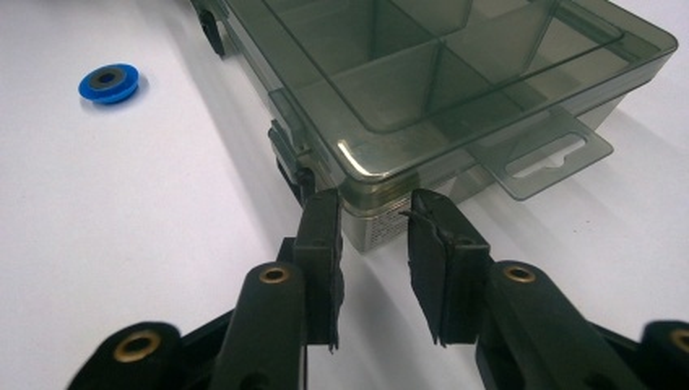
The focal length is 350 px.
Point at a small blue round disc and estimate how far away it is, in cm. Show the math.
Position in the image: (108, 85)
Edge pixels: (80, 83), (137, 83)
Apparent size = 137 - 80 = 57 px
Real size ≈ 2.9 cm
Distance = focal length × real size / apparent size = 350 × 2.9 / 57 = 17.8 cm
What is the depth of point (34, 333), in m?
0.118
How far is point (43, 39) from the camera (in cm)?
21.5
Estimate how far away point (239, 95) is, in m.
0.183
